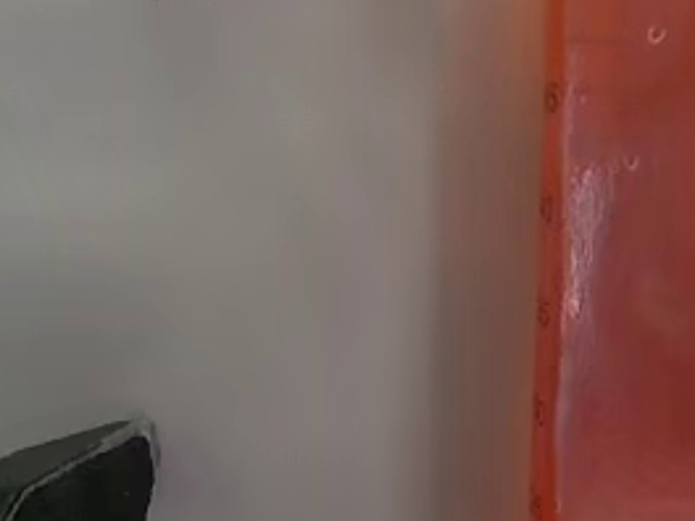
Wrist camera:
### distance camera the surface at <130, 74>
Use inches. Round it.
4in.

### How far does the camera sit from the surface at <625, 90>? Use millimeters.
83mm.

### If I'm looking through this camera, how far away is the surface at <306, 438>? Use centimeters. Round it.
11cm.

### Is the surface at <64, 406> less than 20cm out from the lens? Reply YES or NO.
YES.

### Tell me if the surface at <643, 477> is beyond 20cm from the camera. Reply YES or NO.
NO.

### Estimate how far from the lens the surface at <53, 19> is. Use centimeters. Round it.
10cm.

